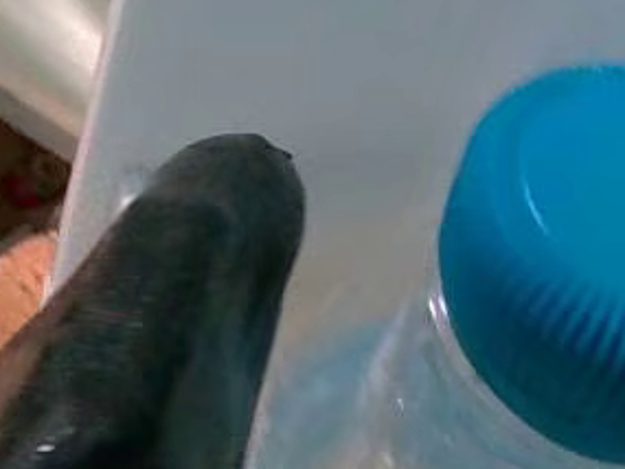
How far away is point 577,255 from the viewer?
0.064m

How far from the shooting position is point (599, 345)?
0.206 ft

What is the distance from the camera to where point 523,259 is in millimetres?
66

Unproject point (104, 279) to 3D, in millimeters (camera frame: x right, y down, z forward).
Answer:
(-16, 3, 70)

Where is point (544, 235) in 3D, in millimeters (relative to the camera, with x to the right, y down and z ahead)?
(17, 0, 66)

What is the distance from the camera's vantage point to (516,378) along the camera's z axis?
0.226ft

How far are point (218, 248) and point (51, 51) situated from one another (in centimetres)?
40.0

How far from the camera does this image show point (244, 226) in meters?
0.075

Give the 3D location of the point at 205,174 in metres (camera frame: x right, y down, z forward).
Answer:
(-0.009, -0.005, 0.080)

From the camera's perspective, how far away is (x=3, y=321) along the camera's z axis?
1.371 feet

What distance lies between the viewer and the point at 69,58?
1.457 feet

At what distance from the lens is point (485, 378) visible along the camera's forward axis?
0.074 meters

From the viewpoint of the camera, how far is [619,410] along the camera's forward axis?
0.216 feet
